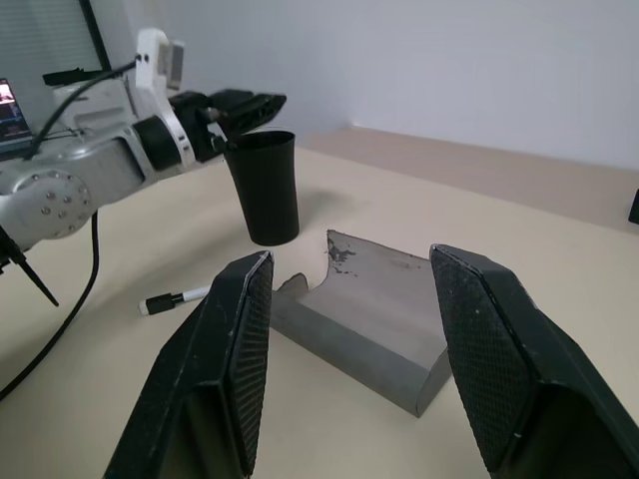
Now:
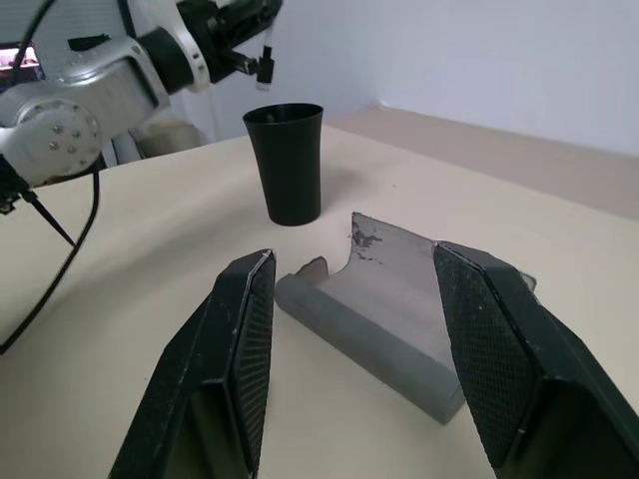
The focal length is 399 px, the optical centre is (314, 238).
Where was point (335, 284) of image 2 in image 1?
[315, 298]
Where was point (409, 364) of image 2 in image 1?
[384, 365]
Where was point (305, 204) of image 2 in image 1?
[283, 224]
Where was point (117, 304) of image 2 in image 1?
[107, 330]
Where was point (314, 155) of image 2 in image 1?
[289, 178]
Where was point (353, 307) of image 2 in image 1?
[333, 318]
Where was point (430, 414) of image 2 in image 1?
[406, 409]
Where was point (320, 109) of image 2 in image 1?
[292, 135]
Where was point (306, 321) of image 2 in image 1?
[289, 334]
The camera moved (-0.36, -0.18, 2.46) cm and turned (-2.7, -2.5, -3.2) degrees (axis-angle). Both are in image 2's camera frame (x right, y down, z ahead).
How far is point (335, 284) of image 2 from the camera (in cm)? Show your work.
In image 1: (315, 298)
Lens distortion: small
With the camera's turn undone = (315, 298) rotated by (2.7, 2.5, 3.2) degrees = (330, 279)
Disparity in x = 330 − 335 = -5 px, too small to triangulate
Estimated depth ≈ 33.3 cm
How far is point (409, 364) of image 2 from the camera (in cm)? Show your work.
In image 1: (384, 365)
Lens distortion: small
With the camera's turn undone = (384, 365) rotated by (2.7, 2.5, 3.2) degrees = (394, 350)
Disparity in x = 394 − 409 = -15 px
Pixels from centre = 394 − 314 = 80 px
Depth = (focal length × move right − pixels from centre × move ahead) / disparity = (399 × (-0.36) − 80 × 2.46) / (-15) = (-143.64 − 196.8) / (-15) = -340.44 / (-15) = 22.7 cm
